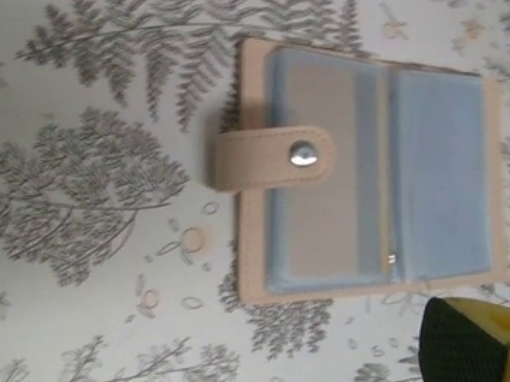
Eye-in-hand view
Prompt: How far must the jaws travel forward to reach the level of the snap strap near column 278, row 157? Reply in plain English.
Response: 10 cm more.

Prompt: Measure the gap from the fingertips to the card holder near column 370, row 173. Reply in plain English.
Response: About 16 cm straight-line.

Prompt: Left/right offset of the snap strap near column 278, row 157 with respect to the end effector? Reply in plain English.
Response: My estimate is 3 cm to the right.

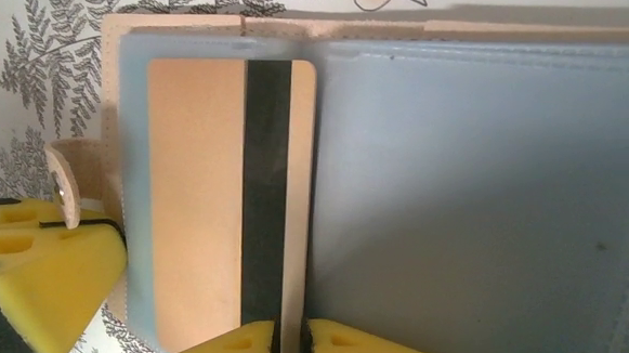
Prompt: Measure the gap from the fingertips to the orange card near column 196, row 190. Reply in plain English.
Response: About 4 cm straight-line.

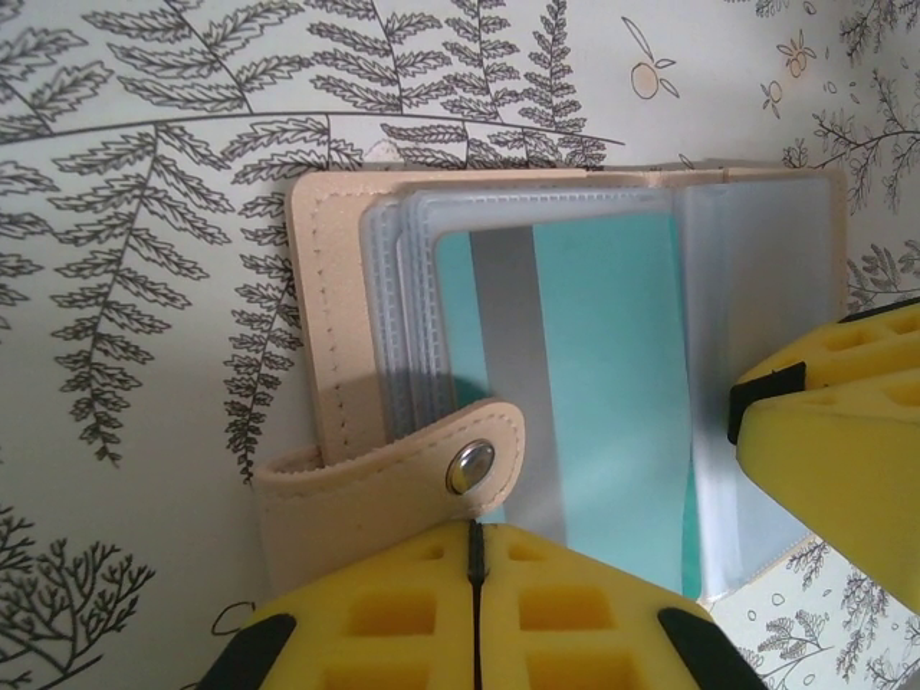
Prompt: Measure the gap from the fingertips to the thin teal-green rectangular card near column 604, row 388. Reply in plain English.
Response: About 4 cm straight-line.

